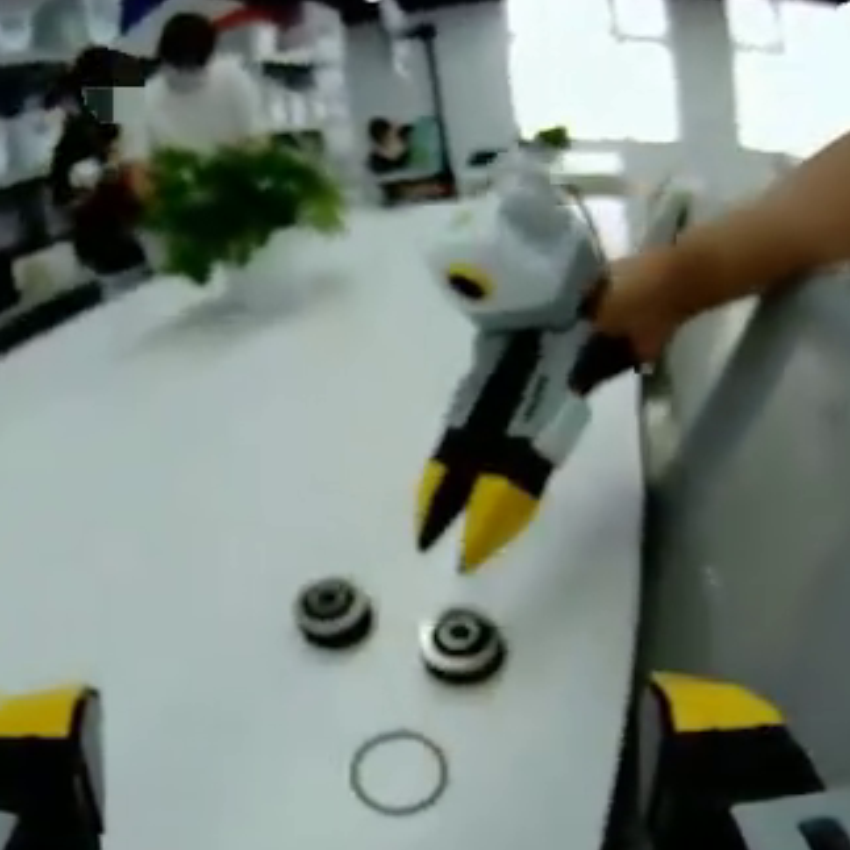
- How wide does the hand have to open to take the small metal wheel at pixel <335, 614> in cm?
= 4.2
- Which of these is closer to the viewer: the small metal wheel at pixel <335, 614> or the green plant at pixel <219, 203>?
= small metal wheel
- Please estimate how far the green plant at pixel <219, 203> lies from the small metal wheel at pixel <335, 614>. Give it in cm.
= 71.1
